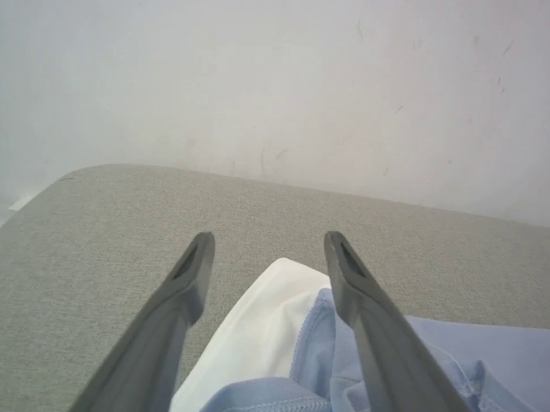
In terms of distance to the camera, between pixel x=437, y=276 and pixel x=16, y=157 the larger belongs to pixel x=16, y=157.
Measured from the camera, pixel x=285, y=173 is 61.3 cm away.
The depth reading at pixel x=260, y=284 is 23.7 cm.
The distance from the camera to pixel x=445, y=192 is 63.8 cm.
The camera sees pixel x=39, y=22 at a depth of 43.2 cm.
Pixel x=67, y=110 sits 53.1 cm from the camera.
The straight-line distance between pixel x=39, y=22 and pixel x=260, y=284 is 55.7 cm.
